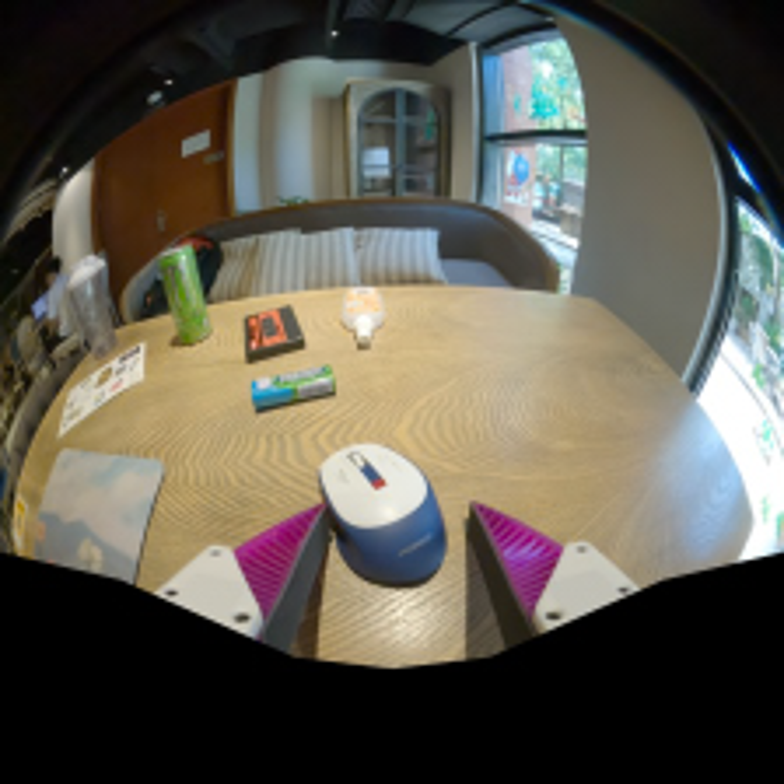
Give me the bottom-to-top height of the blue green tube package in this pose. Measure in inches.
0.9 in

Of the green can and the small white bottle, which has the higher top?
the green can

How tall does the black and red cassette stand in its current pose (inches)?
0.7 in

